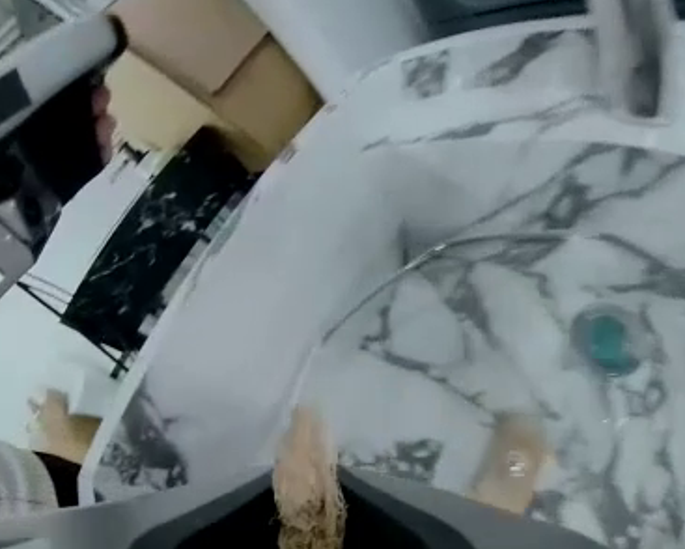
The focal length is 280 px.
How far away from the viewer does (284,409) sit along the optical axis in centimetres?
22.1

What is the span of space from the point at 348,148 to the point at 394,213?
8.1cm

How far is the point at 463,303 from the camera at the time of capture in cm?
24.8

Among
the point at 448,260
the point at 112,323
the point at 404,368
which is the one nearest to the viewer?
the point at 404,368

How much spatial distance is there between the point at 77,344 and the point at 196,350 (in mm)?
2493

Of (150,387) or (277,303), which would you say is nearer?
(150,387)

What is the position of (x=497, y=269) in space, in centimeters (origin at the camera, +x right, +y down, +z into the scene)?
(14.4, -0.8, 25.2)

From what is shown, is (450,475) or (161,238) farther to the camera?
(161,238)

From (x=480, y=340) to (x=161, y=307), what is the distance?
1.904 feet

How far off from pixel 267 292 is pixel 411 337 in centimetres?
13.8

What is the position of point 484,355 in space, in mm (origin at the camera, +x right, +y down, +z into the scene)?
(115, 61, 209)

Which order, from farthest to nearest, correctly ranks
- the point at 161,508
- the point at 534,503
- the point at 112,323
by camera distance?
the point at 112,323
the point at 534,503
the point at 161,508

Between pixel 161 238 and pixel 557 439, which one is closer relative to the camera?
pixel 557 439

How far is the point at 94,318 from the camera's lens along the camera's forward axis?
43.2 centimetres

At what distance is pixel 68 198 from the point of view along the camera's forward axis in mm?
145

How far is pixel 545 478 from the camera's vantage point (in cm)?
13.1

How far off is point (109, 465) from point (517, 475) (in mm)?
273

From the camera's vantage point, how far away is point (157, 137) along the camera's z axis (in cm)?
66.3

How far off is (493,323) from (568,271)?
0.077 metres

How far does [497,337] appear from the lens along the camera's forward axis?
0.213 m

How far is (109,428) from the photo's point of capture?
12.7cm

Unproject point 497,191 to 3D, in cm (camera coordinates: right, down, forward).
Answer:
(11.0, -6.2, 19.3)

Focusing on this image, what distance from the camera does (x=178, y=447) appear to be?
0.154 meters
